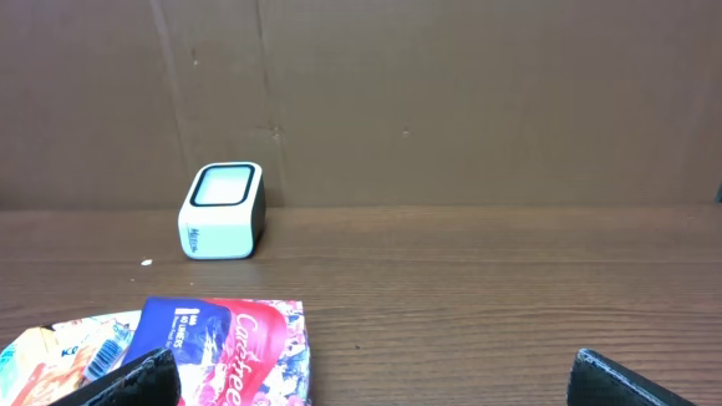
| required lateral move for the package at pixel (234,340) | left |
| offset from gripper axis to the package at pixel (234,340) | left by 3.7 inches, down by 4.5 inches |
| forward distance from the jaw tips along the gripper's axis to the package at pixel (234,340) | 5.6 inches |
